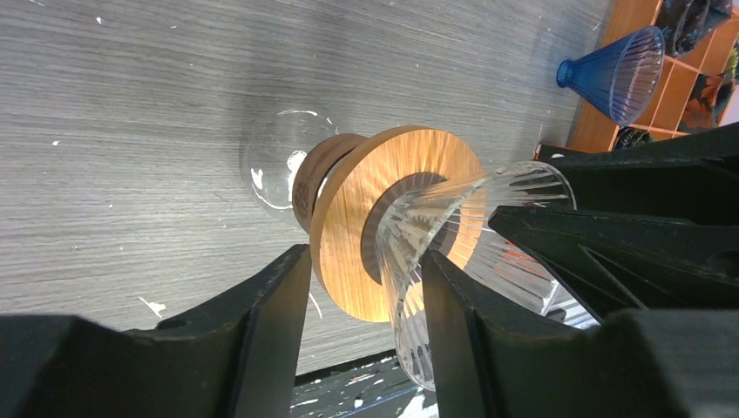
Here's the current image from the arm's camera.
Which has the larger depth value, point 54,169 or point 675,96?
Answer:
point 675,96
Which has the larger depth value, point 701,198 or point 89,231?
Answer:
point 89,231
Which has the larger depth value, point 344,328 or point 288,274?
Answer:
point 344,328
Can you tell how far point 84,279 is from the camera?
Answer:
roughly 24.2 centimetres
Judging from the image, how far is point 89,231 from point 84,279?
Answer:
roughly 3.4 centimetres
What's the as-the-crow-flies distance from point 675,96 to point 701,198?
Answer:
roughly 51.2 centimetres
